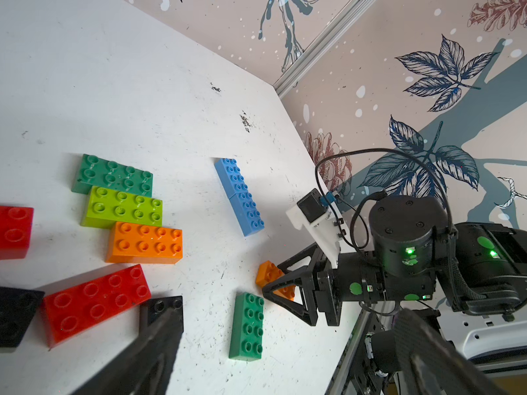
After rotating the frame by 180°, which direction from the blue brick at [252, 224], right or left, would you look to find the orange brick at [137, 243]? right
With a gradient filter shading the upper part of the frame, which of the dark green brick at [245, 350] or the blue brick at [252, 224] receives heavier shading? the blue brick
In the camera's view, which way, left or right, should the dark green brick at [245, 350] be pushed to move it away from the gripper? left
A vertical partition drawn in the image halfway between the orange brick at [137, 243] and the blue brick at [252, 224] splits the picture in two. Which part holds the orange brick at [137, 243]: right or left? left
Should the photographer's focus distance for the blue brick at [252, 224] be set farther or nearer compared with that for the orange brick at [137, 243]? farther
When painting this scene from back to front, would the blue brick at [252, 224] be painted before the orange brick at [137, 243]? yes
